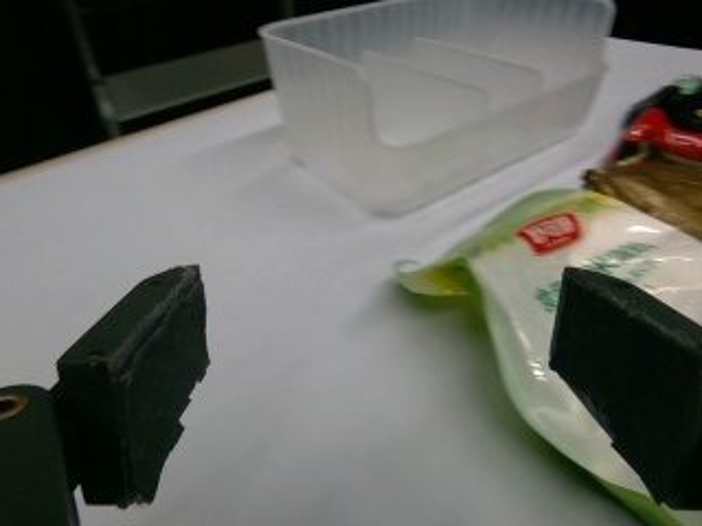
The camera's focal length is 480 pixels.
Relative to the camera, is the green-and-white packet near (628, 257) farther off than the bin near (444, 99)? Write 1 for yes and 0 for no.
0

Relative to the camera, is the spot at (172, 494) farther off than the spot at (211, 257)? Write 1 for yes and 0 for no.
0

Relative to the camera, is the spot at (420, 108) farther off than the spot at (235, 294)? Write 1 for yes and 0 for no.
1

